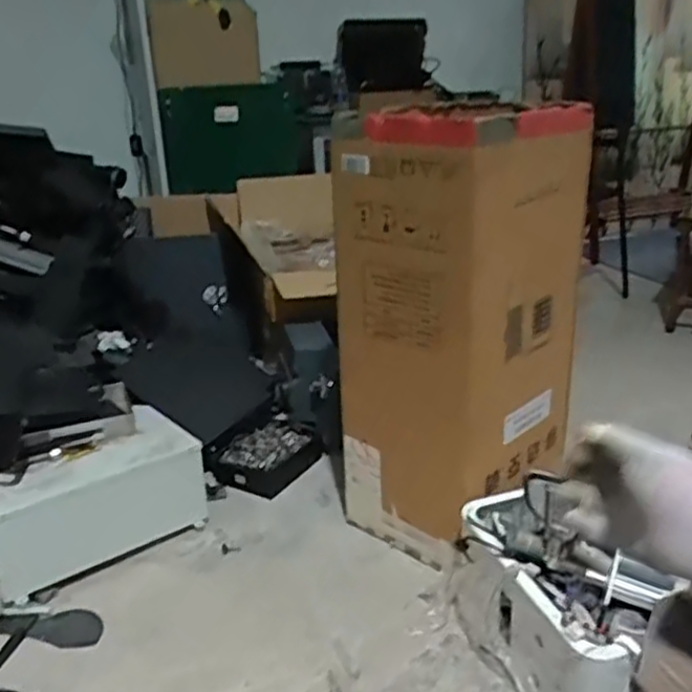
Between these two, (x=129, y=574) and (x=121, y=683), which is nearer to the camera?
(x=121, y=683)

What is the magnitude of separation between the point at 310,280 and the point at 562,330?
0.709 m

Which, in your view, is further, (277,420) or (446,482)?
(277,420)

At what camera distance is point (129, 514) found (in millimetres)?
1435

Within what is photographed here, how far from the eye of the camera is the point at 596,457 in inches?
22.44

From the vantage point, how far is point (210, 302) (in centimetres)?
207.3

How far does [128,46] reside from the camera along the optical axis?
234.7 cm

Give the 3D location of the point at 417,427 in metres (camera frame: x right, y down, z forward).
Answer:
(0.132, 0.149, 1.361)

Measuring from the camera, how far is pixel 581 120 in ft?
4.220

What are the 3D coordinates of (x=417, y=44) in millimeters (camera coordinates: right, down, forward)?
(216, -905, 2222)

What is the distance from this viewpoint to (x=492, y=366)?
128.2 cm

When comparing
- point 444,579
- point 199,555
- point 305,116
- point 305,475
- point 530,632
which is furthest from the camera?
point 305,116

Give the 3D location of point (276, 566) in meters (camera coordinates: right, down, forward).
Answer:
(-0.139, 0.441, 1.480)

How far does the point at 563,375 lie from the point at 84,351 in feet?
3.681

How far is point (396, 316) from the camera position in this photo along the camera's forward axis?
125.5cm

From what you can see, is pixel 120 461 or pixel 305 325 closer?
pixel 120 461

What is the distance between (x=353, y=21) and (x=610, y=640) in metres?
1.916

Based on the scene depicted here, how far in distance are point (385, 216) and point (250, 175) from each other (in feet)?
3.820

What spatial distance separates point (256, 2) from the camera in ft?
7.949

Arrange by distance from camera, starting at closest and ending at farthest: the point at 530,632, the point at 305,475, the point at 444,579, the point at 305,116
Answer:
the point at 530,632, the point at 444,579, the point at 305,475, the point at 305,116

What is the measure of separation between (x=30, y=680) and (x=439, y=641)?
677 mm

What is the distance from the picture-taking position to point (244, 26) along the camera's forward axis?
209.0cm

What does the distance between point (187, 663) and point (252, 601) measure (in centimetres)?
17.5
